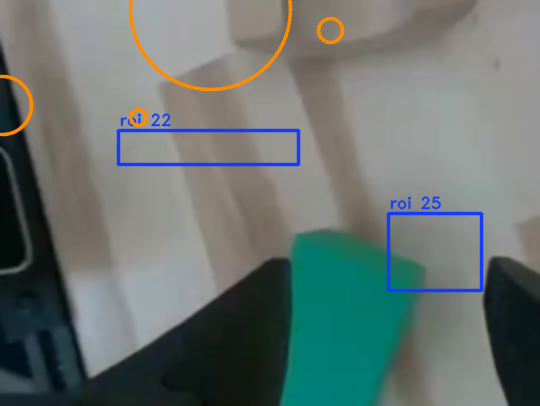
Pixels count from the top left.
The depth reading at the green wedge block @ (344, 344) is 13.3cm.
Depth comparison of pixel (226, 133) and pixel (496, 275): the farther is pixel (226, 133).
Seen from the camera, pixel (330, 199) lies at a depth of 15.2cm.
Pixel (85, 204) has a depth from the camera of 18.5cm.
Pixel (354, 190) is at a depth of 14.9cm.
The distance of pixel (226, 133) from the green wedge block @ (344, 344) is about 7.0cm.
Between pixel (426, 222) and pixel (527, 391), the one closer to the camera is pixel (527, 391).
